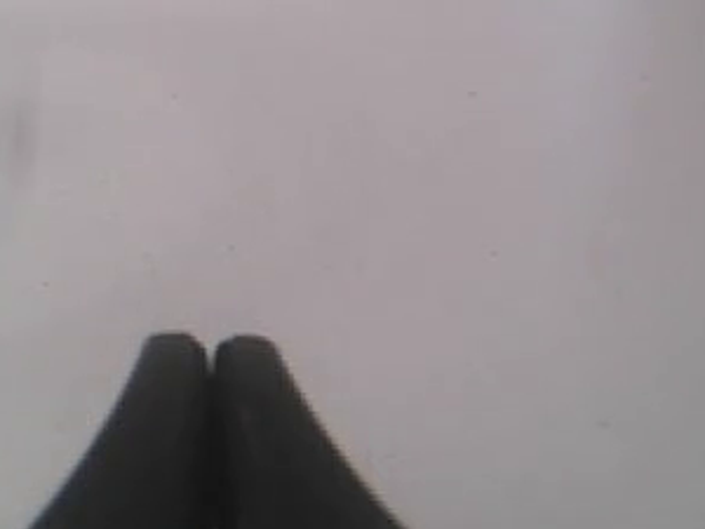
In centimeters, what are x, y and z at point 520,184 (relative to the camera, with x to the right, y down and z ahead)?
(5.5, -2.7, 39.4)

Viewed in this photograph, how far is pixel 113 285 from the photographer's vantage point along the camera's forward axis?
0.359 meters

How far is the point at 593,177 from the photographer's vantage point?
39.7 centimetres

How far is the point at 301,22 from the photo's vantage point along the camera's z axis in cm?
47.3

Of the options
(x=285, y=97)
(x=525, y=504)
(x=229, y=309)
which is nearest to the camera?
(x=525, y=504)

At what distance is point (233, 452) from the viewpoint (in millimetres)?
95

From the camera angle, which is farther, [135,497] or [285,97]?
[285,97]

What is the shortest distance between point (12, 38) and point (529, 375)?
263mm

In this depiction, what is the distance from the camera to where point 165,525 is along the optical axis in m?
0.089

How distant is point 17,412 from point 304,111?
16.2cm

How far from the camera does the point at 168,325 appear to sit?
347 mm

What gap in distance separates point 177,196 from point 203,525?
0.963 feet

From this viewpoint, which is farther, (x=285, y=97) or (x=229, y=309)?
(x=285, y=97)

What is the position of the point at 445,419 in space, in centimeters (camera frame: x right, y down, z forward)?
(2.4, 4.0, 32.1)

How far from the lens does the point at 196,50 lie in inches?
18.01

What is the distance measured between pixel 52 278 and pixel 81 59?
12.9 centimetres

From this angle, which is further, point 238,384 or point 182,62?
point 182,62

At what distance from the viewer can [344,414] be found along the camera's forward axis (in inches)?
12.67

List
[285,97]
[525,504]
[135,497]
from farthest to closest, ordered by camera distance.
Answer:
1. [285,97]
2. [525,504]
3. [135,497]

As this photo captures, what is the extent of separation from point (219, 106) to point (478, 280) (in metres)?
0.127

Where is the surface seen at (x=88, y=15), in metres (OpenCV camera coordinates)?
(-0.113, -0.106, 0.481)

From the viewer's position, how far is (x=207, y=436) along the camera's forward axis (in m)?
0.100

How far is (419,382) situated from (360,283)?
42 millimetres
